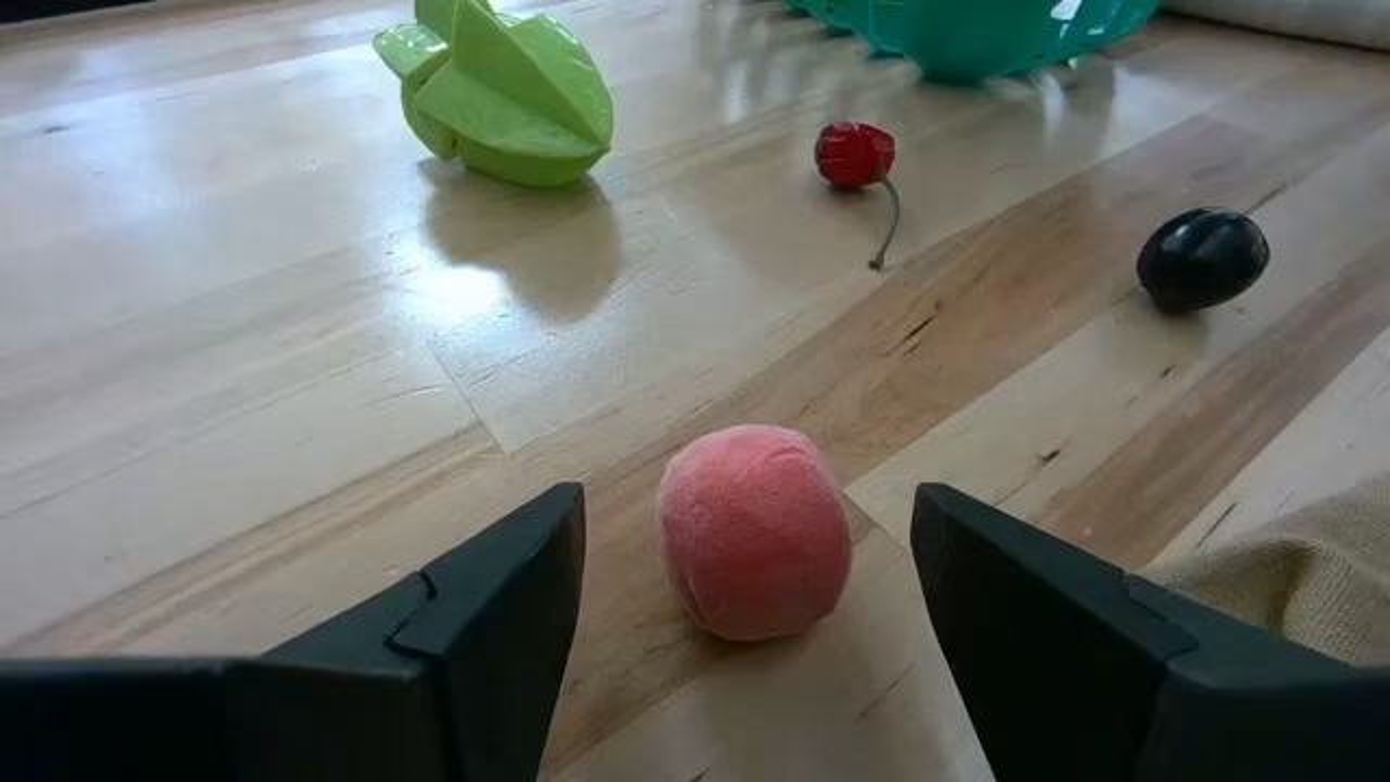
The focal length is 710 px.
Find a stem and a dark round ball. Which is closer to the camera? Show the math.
Stem: pixel (893, 196), depth ≈ 19.8 cm
Dark round ball: pixel (1199, 259), depth ≈ 16.2 cm
Comparison: 16.2 < 19.8
Answer: dark round ball
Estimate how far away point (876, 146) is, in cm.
19.6
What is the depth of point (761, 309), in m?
0.17
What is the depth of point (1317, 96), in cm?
26.7
